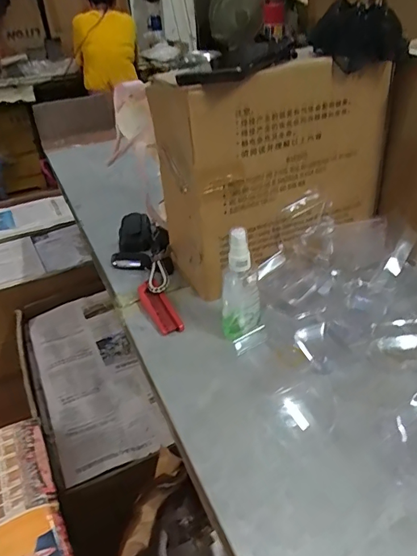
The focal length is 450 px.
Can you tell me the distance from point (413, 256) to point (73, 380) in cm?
74.3

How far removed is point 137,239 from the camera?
0.74 metres

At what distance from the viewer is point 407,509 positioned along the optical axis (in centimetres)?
34.7

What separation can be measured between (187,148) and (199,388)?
26.1cm

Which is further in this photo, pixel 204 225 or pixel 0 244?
pixel 0 244

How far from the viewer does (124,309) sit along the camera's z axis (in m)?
0.61

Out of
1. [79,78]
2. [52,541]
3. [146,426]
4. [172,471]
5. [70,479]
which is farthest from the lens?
[79,78]

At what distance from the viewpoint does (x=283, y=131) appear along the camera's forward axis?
0.53m

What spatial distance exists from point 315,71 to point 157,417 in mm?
683

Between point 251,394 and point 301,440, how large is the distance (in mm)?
75

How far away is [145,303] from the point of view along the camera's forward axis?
602mm

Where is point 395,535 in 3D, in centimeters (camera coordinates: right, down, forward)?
(13.9, 19.2, 33.3)

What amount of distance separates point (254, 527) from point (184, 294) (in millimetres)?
334

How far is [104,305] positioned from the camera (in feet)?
4.03

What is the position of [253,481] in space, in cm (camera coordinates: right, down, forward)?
(3.8, 17.1, 37.6)

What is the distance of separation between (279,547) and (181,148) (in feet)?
1.30

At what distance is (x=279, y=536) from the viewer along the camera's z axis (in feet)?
1.11

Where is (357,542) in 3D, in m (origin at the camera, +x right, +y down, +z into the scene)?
(0.110, 0.196, 0.331)

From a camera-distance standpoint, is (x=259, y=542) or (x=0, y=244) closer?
(x=259, y=542)

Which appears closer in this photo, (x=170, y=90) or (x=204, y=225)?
(x=170, y=90)

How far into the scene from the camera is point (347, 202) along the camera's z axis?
631 millimetres

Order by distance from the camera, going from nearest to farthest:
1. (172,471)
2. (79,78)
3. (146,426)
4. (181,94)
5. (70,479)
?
(181,94) < (172,471) < (70,479) < (146,426) < (79,78)

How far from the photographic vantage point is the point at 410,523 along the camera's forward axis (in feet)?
1.11
